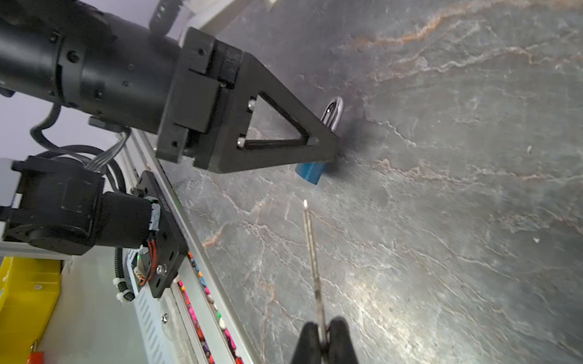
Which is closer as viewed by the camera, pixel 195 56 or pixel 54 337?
pixel 195 56

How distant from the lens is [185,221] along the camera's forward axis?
39.8 cm

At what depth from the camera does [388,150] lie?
0.687ft

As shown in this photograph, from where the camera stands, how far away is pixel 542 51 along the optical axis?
0.153 m

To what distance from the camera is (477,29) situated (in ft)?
0.593

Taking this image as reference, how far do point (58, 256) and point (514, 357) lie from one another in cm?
80.7

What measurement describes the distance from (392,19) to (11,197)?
381 mm

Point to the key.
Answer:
(313, 261)

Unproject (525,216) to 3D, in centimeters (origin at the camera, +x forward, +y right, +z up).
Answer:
(14.5, 11.7, -1.6)

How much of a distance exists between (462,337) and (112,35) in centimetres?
23.6

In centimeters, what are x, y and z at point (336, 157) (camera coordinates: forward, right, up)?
(24.2, 3.7, 1.9)

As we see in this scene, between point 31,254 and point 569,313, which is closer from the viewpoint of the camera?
point 569,313

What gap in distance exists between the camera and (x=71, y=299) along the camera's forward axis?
62.7 cm

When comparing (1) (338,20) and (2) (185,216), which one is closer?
(1) (338,20)

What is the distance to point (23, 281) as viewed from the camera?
0.655 meters

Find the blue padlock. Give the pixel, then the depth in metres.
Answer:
(311, 173), 0.230 metres

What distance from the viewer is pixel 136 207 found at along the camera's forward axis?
0.411m

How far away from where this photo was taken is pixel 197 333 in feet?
1.088

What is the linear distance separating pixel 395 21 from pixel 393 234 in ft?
0.503
